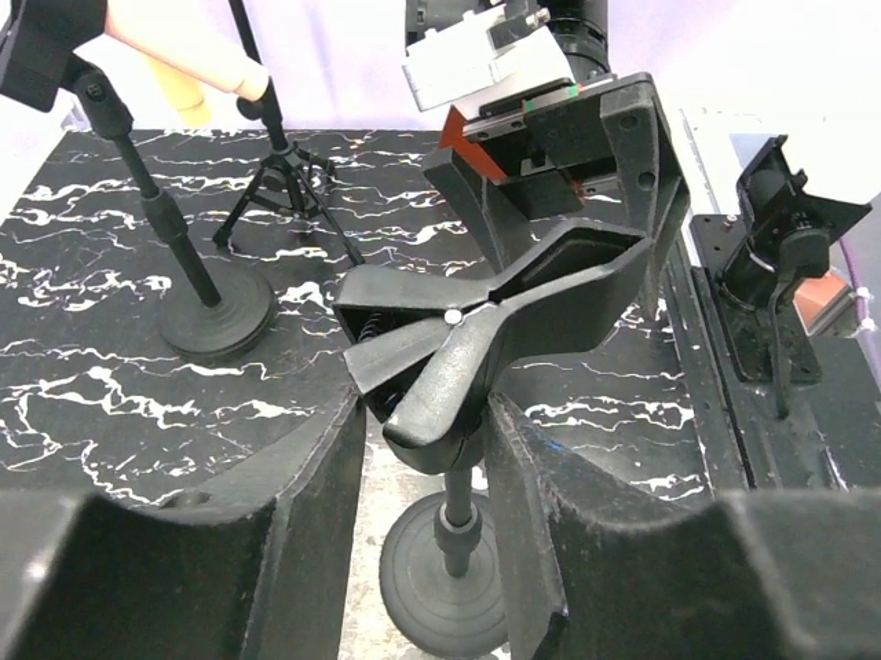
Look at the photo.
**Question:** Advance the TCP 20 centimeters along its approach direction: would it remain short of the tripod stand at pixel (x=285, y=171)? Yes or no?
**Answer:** Yes.

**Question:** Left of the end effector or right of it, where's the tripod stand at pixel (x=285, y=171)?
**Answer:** Left.

